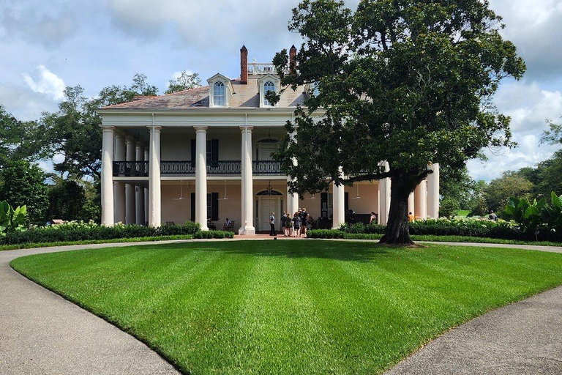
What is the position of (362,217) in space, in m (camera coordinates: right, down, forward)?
(5.65, 2.10, 31.02)

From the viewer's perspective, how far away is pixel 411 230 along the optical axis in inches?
960

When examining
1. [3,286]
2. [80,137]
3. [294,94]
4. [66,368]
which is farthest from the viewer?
[80,137]

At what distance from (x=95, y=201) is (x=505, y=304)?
42.9m

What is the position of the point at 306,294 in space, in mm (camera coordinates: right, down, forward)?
(465, 1917, 8008)

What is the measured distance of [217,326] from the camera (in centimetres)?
623

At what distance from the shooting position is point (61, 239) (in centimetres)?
2220

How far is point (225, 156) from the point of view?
104 ft

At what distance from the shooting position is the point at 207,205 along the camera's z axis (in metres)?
31.8

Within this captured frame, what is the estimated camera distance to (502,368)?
502 cm

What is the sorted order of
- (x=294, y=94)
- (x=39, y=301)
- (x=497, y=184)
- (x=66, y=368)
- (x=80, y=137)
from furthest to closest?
(x=497, y=184) > (x=80, y=137) > (x=294, y=94) > (x=39, y=301) > (x=66, y=368)

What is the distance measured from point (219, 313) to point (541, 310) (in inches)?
213

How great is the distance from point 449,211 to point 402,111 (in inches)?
1338

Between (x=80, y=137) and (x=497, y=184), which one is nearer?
(x=80, y=137)

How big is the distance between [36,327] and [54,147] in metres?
37.0

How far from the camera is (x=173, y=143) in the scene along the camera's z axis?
3197cm

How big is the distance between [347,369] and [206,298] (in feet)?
11.4

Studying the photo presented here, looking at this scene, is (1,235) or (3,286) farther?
(1,235)

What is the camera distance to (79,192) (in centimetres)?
3625

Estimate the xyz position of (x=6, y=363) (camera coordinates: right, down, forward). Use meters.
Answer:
(-3.21, 2.06, 5.24)

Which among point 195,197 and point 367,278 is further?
point 195,197

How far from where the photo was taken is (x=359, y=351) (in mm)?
5371

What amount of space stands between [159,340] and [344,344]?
2373 millimetres
